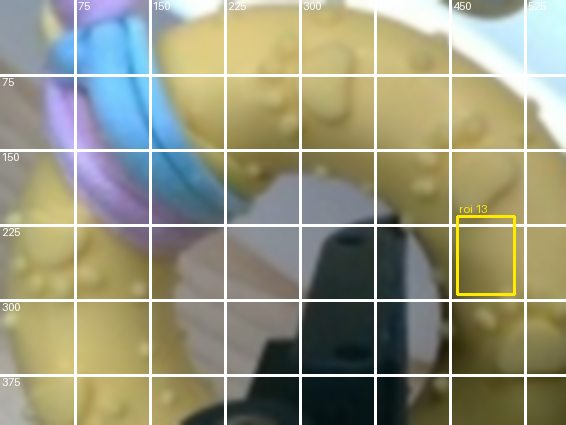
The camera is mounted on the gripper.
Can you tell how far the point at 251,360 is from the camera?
The z-distance from the camera to the point at 251,360 is 30.9 cm.
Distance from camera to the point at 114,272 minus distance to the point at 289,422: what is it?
The depth of the point at 114,272 exceeds that of the point at 289,422 by 2.7 cm.
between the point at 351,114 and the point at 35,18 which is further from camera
Depth comparison of the point at 351,114 and the point at 35,18: the farther is the point at 35,18.
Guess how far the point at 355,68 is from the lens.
In camera coordinates, the point at 355,68 has a depth of 9.1 cm.
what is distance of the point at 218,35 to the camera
The depth of the point at 218,35 is 9.5 cm.
